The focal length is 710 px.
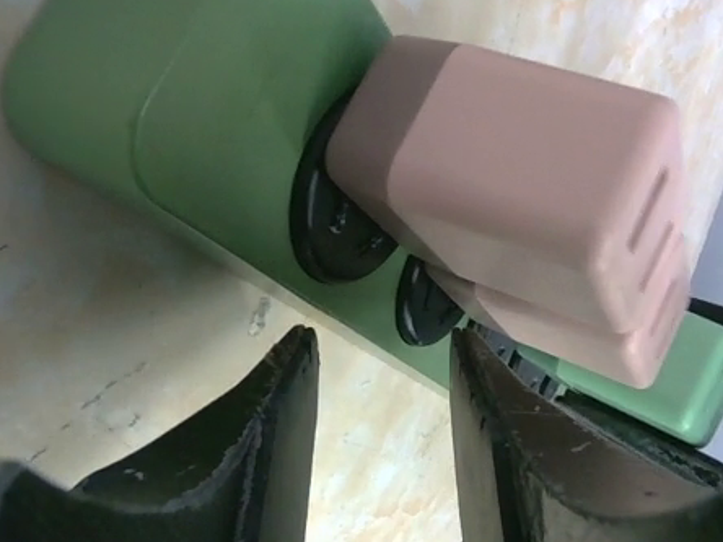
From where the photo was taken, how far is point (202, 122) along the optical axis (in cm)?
9.2

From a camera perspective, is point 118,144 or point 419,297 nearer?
point 118,144

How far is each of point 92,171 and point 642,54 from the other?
0.285 m

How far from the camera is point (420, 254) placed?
0.126m

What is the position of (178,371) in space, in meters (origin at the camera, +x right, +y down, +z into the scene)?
(-0.038, 0.021, 0.146)

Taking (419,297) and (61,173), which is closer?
(61,173)

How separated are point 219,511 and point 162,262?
0.256 feet

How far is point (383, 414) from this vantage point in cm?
23.0

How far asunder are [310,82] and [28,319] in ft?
0.194

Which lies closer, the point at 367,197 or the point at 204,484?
the point at 204,484

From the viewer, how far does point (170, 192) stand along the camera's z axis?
9.2cm

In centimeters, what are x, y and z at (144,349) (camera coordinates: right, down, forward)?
(-4.2, 1.5, 13.6)

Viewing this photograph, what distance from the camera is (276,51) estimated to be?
9.7cm

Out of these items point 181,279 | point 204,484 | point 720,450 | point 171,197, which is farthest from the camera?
point 720,450

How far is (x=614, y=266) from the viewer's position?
0.302ft

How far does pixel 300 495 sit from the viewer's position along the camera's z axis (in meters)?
0.115

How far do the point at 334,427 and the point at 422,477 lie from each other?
8.5 cm

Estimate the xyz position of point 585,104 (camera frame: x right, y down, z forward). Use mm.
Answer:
(30, -22, 93)

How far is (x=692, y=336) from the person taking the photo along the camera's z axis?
0.156 m

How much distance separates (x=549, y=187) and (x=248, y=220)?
0.043 metres

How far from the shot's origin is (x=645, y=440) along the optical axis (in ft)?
0.565

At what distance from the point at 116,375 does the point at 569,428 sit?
84 mm

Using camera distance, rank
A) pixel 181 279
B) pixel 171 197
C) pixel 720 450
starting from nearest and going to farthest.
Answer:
pixel 171 197
pixel 181 279
pixel 720 450
